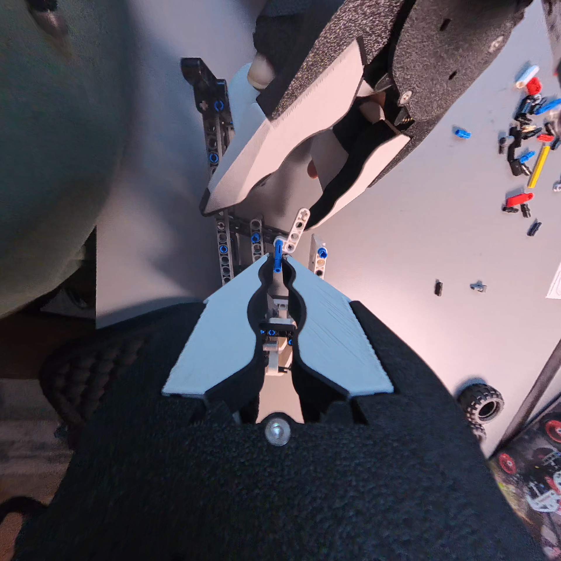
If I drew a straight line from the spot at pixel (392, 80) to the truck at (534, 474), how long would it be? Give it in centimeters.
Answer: It's about 54.5 centimeters.
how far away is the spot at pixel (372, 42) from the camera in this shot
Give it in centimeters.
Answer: Roughly 8.7 centimeters.
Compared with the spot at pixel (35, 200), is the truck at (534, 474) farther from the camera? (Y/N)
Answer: Y
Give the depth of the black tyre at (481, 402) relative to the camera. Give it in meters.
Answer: About 0.308 meters from the camera.
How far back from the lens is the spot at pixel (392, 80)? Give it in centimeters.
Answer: 10.2 centimeters.
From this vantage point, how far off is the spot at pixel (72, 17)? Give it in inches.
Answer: 5.3 inches.
